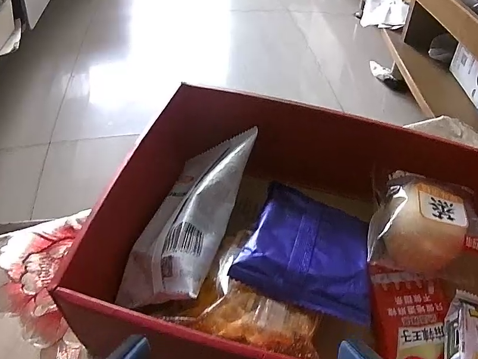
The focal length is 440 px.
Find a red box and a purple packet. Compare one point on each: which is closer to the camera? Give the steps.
Red box: pixel (305, 146), depth ≈ 30.9 cm
Purple packet: pixel (305, 251), depth ≈ 24.7 cm
Comparison: 24.7 < 30.9
Closer to the camera: purple packet
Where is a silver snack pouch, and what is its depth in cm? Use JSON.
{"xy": [173, 254], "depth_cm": 23.5}
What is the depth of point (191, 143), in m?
0.322
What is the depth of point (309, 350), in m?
0.212
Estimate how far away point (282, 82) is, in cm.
93.3
